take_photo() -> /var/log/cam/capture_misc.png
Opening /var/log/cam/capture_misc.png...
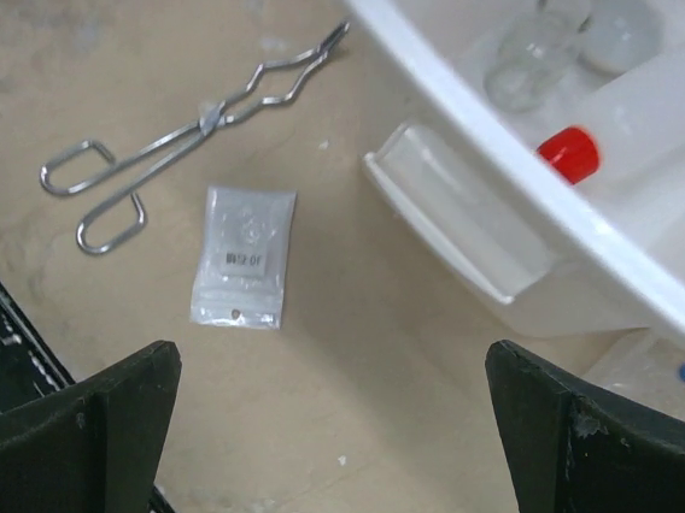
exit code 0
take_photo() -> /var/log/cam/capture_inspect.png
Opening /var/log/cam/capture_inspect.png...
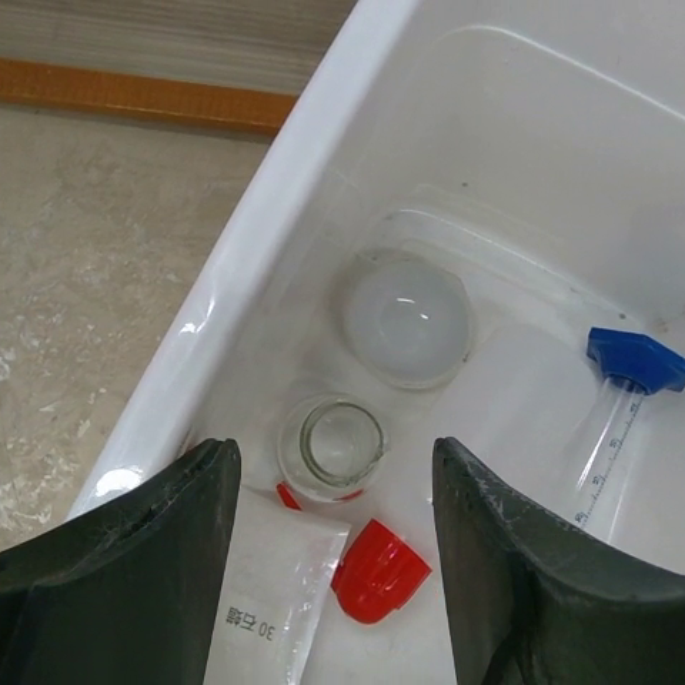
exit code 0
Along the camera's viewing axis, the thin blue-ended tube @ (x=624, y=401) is 31 centimeters out.
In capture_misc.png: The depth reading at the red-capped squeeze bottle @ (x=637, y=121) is 32 centimeters.
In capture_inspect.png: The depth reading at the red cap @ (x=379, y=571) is 26 centimeters.
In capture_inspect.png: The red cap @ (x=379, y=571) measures 4 centimeters across.
